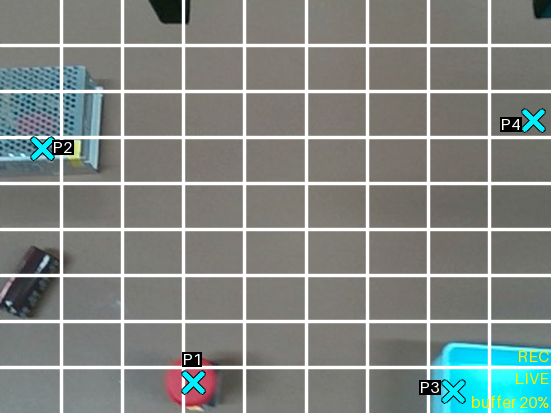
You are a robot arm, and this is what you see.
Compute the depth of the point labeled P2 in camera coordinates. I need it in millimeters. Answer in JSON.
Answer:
{"answer_mm": 557}
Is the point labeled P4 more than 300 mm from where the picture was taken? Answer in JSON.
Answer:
{"answer": true}
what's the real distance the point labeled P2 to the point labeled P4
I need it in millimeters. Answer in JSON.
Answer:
{"answer_mm": 491}
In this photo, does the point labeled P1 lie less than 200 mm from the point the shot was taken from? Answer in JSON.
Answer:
{"answer": false}
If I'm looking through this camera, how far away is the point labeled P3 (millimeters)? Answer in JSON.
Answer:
{"answer_mm": 505}
